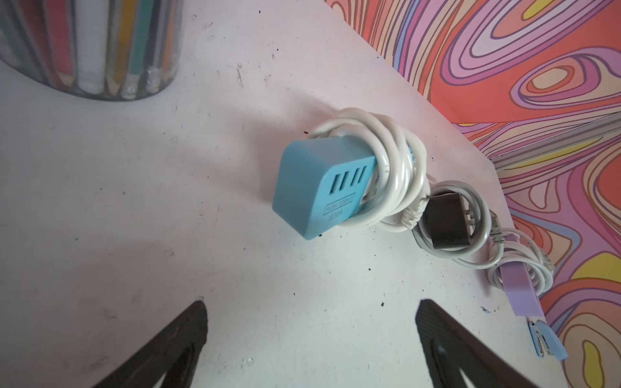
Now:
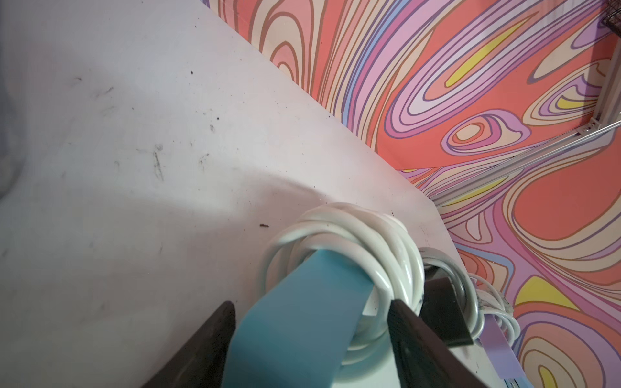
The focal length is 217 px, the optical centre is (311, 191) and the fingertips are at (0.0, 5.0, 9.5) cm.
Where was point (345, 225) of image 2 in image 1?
[362, 119]
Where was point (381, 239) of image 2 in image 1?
[386, 129]
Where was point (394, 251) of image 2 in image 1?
[395, 139]
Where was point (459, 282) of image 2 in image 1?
[477, 208]
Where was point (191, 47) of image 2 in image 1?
out of view
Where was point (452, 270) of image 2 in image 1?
[471, 197]
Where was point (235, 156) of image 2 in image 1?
[289, 80]
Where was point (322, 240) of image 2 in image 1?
[344, 129]
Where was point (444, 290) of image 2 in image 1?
[451, 201]
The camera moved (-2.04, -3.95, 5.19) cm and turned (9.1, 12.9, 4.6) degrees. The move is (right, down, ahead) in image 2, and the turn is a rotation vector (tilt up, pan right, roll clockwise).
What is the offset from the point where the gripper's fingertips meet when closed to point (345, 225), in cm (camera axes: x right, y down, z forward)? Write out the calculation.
Same point in image 1: (362, 119)
Lens distortion: small, but non-square pixels can throw off triangulation
Depth ≈ 11.1 cm
Right of the camera = (x − centre x) × depth / focal length = (345 − 311) × 11.1 / 217 = 1.7 cm
Down from the camera = (y − centre y) × depth / focal length = (225 − 191) × 11.1 / 217 = 1.7 cm
Offset = (right, down, depth) − fingertips = (1.7, 1.7, 11.1) − (0.0, 5.0, 9.5) = (1.7, -3.3, 1.6) cm
Between the fingers? no
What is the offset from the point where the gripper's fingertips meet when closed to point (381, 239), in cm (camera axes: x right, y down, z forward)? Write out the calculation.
Same point in image 1: (386, 129)
Lens distortion: small, but non-square pixels can throw off triangulation
Depth ≈ 11.1 cm
Right of the camera ≈ 3.6 cm
Down from the camera ≈ 2.3 cm
Offset = (right, down, depth) − fingertips = (3.6, 2.3, 11.1) − (0.0, 5.0, 9.5) = (3.6, -2.7, 1.6) cm
Between the fingers? no
